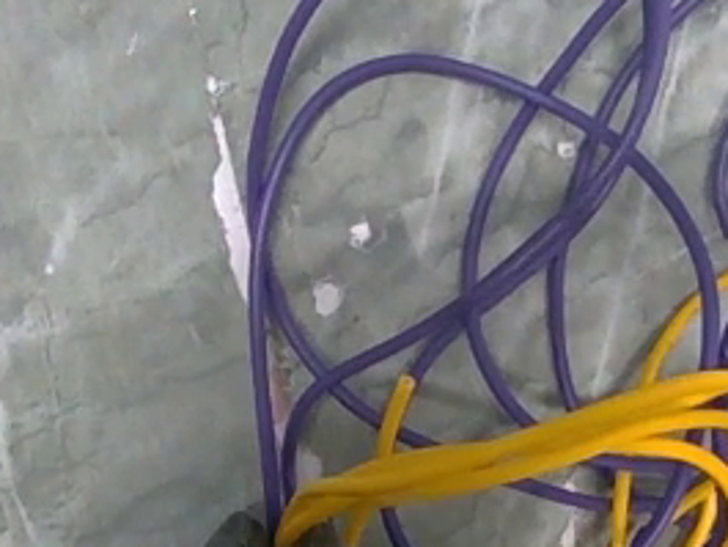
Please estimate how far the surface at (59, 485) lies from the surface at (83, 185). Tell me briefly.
Somewhere around 4 cm.
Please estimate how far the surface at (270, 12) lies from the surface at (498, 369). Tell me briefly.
Somewhere around 5 cm.
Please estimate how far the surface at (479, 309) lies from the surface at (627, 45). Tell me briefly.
Somewhere around 4 cm.
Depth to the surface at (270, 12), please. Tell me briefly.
It's 14 cm away.
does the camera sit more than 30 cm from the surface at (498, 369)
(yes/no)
no
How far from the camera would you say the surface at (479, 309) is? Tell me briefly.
Roughly 15 cm.
